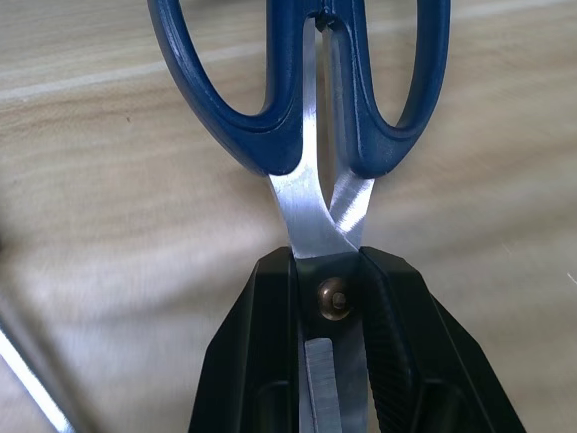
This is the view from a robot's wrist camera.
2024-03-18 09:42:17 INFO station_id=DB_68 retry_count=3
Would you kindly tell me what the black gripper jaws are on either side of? The scissors, around the pivot
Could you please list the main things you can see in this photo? Scissors, black gripper jaws, wood-grain surface
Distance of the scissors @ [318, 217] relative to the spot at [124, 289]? I get 0.060 m.
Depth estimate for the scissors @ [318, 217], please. Depth: 0.091 m.
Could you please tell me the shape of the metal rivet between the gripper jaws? Round
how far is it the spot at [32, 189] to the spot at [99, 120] The distance is about 0.028 m.
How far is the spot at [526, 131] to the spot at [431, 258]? Roughly 0.055 m in a straight line.
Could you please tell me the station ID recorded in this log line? DB_68
